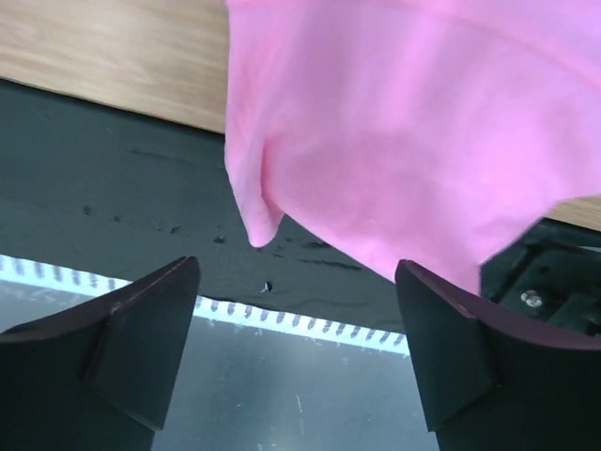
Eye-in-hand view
> lateral delta fingertips to the pink cloth @ <416, 129>
Report lengths in millimetres. Tell me briefly.
58 mm right to line up with the pink cloth @ <416, 129>.
> Along the gripper's pointing direction, how far is the fingertip plane from the pink cloth @ <416, 129> in millimetres? Tell me briefly.
Roughly 69 mm.
